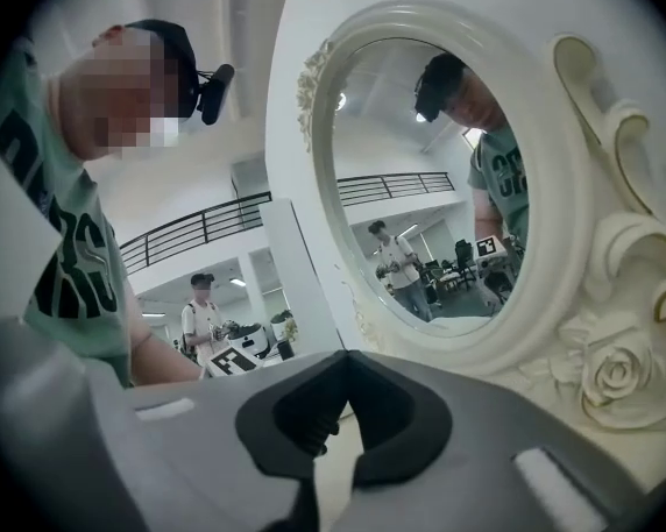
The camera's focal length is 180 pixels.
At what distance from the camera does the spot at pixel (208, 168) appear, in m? about 3.493m
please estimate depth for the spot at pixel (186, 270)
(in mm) about 2943mm
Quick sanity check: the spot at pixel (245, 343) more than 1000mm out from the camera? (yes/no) yes
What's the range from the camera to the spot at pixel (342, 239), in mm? about 491mm
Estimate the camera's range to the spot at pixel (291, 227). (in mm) about 1266mm
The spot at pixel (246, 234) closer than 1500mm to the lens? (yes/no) no
